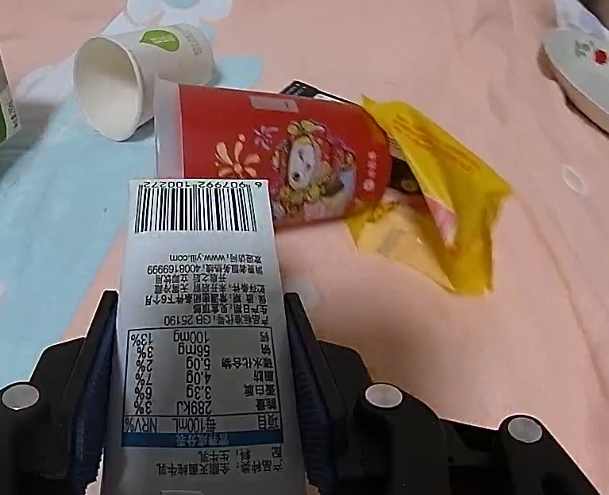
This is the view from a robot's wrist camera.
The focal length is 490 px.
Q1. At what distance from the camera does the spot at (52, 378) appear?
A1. about 8.0 cm

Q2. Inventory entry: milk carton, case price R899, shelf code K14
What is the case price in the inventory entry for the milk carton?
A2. R899

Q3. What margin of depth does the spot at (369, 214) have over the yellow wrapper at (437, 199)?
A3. about 6.5 cm

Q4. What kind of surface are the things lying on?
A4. Pink and light blue patterned fabric

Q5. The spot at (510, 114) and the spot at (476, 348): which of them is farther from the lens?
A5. the spot at (510, 114)

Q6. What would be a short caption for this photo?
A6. Gripper holding a milk carton

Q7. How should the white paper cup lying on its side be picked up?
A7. Gently, so it isn't crushed

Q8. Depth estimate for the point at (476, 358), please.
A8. about 22.4 cm

